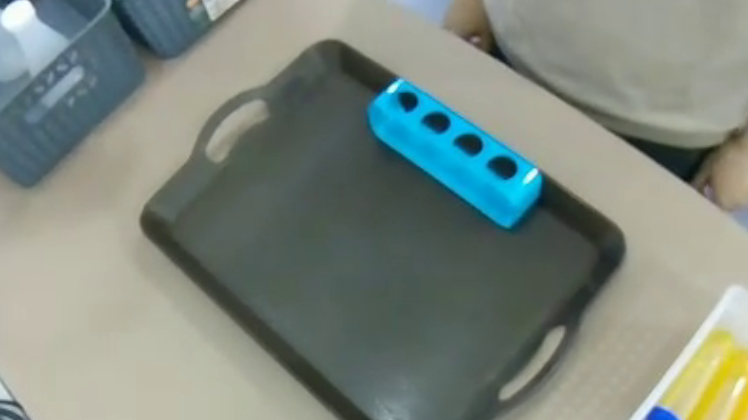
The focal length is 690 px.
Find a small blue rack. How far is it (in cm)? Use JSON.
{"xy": [432, 137], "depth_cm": 60.1}
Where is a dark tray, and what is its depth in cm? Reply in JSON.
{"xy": [379, 284], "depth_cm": 62.1}
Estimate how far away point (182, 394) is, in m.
0.619
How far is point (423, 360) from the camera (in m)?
0.590
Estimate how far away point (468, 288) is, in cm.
60.7
